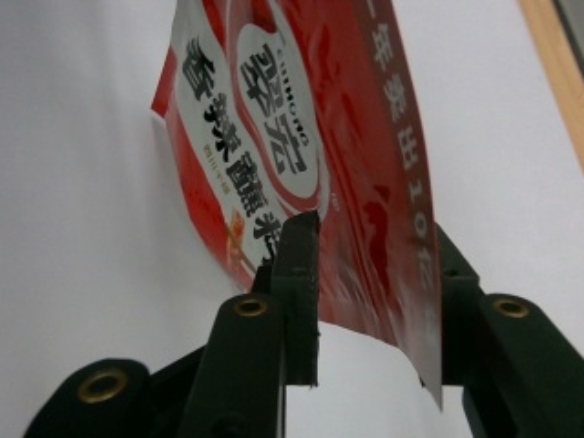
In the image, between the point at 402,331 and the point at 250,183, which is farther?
the point at 250,183

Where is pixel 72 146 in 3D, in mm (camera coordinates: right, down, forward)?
(-138, -45, 260)

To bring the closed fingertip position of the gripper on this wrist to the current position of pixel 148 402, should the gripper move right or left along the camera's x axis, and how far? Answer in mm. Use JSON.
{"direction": "left", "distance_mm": 40}

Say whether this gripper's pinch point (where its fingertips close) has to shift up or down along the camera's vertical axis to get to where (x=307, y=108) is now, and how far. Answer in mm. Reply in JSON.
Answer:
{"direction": "up", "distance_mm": 34}

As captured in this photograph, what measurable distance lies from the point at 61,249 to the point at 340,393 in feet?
0.635

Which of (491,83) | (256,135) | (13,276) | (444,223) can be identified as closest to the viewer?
(256,135)

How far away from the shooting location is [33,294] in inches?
9.18

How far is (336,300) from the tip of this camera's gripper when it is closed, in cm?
3.3

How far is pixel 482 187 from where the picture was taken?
13.15 inches

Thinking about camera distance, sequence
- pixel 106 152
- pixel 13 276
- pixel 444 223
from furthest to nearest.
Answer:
pixel 444 223
pixel 106 152
pixel 13 276

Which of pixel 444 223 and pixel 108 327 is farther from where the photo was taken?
pixel 444 223

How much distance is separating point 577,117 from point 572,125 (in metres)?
0.017

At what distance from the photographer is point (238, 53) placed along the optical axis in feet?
0.487

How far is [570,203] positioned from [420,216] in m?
0.375

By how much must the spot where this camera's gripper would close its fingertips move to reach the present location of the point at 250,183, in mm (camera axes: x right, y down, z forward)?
(-36, -23, 73)

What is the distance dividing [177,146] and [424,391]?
23.3 centimetres

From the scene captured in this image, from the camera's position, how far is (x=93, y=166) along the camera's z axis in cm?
26.0

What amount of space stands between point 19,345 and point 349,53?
239mm

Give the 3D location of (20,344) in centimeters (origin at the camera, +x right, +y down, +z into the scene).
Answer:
(-14.5, 6.7, 22.5)

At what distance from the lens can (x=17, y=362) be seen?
223 millimetres

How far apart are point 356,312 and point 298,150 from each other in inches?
2.07

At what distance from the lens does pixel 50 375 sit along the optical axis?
0.224m

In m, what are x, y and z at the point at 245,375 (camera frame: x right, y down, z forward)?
(-0.007, 0.022, 0.057)

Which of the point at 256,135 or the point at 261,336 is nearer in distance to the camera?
the point at 261,336

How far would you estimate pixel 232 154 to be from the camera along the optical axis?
0.191m

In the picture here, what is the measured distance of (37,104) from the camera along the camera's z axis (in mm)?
262

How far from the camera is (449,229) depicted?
314 millimetres
